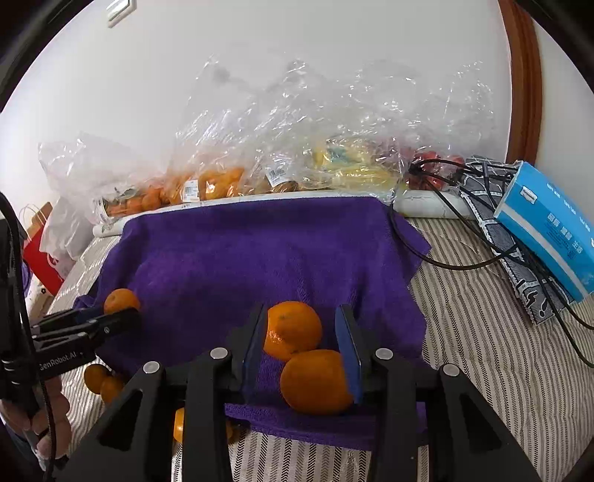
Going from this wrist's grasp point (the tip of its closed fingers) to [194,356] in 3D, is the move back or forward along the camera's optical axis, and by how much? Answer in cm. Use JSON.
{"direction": "forward", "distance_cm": 2.8}

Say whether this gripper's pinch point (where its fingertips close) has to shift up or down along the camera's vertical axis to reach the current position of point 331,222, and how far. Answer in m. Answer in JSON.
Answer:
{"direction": "up", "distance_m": 0.068}

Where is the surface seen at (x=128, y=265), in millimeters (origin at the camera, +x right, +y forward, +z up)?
(-231, 242, -17)

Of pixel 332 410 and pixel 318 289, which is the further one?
pixel 318 289

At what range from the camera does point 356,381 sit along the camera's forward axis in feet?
0.226

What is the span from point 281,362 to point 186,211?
22.7 cm

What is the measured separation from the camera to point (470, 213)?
0.213m

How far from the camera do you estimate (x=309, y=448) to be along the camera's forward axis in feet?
0.342

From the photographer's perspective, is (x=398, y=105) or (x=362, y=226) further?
(x=398, y=105)

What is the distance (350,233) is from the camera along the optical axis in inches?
8.75

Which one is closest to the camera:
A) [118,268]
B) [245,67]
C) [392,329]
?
[392,329]

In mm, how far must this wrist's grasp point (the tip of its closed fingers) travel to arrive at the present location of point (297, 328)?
11

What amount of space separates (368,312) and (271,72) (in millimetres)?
376

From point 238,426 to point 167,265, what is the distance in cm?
20.2

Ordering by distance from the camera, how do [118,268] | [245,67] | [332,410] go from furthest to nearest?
1. [245,67]
2. [118,268]
3. [332,410]

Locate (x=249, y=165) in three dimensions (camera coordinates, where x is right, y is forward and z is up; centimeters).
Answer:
(-8.1, 33.3, 13.6)

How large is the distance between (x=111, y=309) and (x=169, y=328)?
0.061 m

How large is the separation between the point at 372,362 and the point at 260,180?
274 mm

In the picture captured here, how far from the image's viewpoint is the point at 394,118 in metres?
0.236

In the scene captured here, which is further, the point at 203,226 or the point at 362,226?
the point at 203,226

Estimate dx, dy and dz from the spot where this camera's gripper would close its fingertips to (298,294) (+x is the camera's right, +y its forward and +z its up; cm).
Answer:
(-0.3, 6.0, 0.1)

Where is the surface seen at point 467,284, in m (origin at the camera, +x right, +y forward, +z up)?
(0.156, 0.171, -0.029)

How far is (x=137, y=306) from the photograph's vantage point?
0.176m

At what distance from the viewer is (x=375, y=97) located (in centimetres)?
23.8

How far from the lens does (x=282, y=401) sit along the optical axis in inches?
4.91

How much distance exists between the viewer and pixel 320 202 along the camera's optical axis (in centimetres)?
23.6

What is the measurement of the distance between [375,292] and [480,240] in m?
0.167
